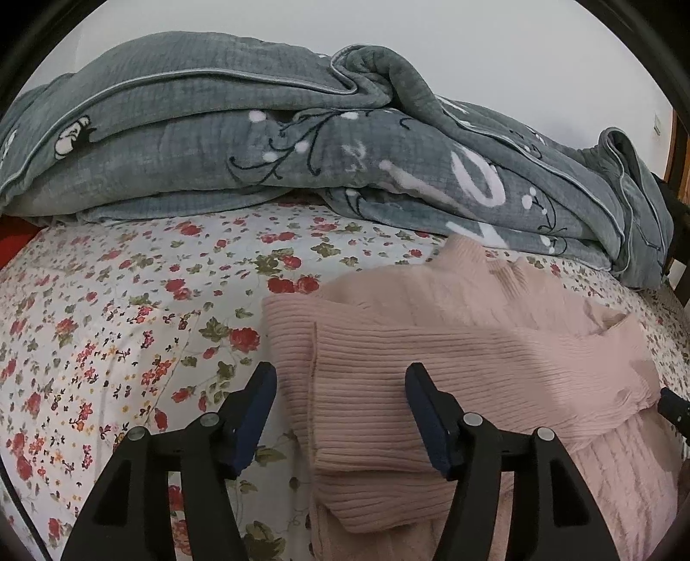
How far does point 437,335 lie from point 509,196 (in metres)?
0.267

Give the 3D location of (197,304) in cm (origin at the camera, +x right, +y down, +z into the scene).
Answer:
(-10.4, 0.3, 17.4)

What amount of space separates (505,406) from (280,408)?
120 millimetres

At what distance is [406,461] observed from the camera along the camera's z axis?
90 mm

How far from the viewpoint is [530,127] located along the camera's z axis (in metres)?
0.450

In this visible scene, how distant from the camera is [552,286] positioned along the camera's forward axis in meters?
0.239

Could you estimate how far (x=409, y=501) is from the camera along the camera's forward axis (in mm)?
81

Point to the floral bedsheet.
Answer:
(108, 324)

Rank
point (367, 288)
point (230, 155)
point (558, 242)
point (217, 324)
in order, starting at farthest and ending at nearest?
point (558, 242) > point (230, 155) > point (367, 288) > point (217, 324)

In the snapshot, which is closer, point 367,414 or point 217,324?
point 367,414

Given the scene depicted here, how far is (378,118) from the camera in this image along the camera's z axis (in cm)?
24.1

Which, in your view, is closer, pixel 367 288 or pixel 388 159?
pixel 367 288

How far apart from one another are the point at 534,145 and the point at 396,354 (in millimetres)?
471

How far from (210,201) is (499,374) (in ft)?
1.098

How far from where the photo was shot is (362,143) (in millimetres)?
239

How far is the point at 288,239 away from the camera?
0.855 feet

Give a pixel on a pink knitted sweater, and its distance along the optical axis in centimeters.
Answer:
(475,345), 14.0 centimeters

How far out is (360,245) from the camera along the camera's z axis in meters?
0.264

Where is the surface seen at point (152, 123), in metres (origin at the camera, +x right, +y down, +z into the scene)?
(-0.203, -0.191, 0.183)

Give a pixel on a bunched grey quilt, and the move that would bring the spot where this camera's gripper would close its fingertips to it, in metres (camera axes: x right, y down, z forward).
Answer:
(259, 130), offset (-0.085, -0.214, 0.098)
